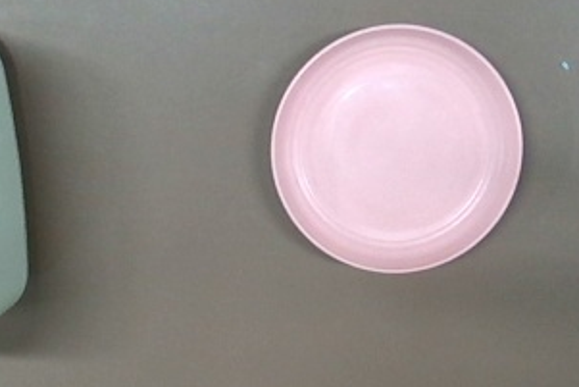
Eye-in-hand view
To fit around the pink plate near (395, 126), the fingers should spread 0.20 meters.
